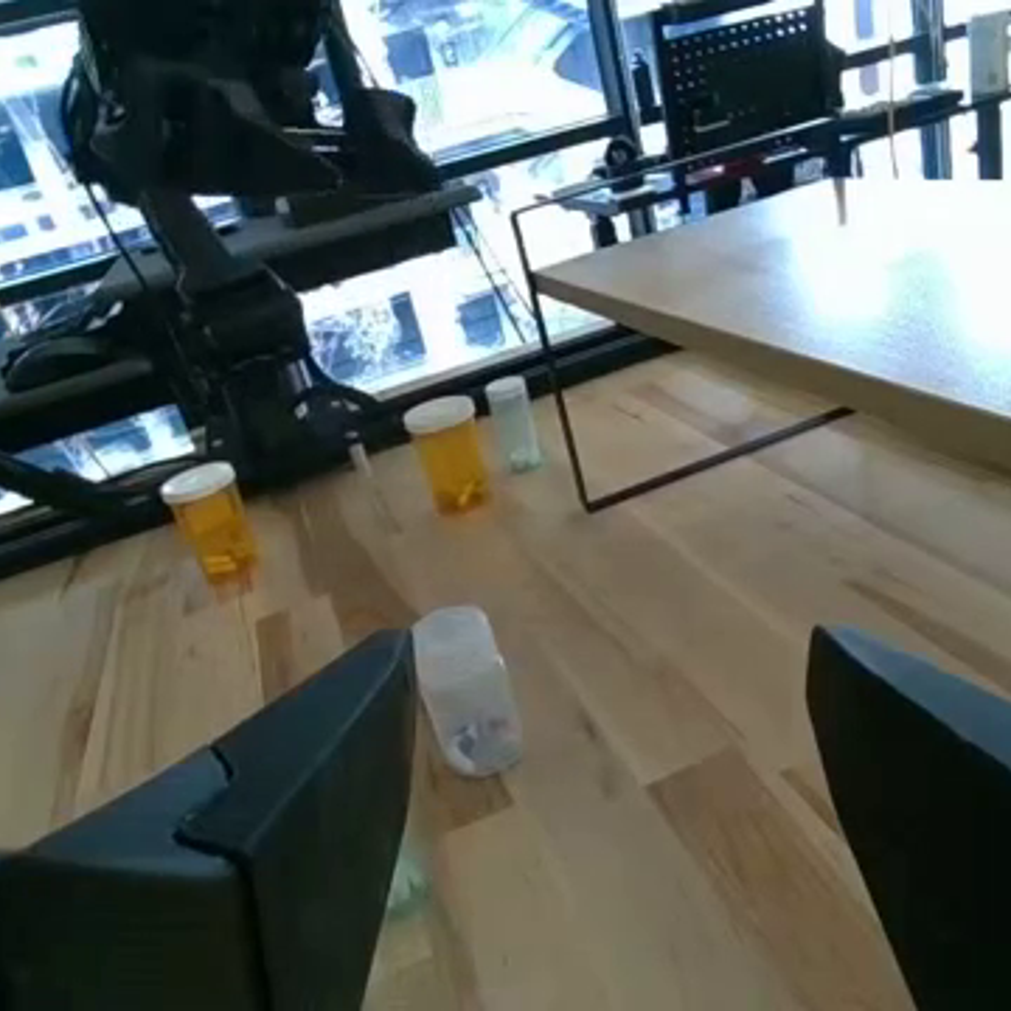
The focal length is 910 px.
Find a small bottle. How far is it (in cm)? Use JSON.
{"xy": [518, 445], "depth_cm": 62.5}
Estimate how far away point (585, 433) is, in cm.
65.9
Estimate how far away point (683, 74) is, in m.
2.45
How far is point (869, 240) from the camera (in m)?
0.36
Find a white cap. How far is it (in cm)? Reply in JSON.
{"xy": [206, 478], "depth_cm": 56.5}
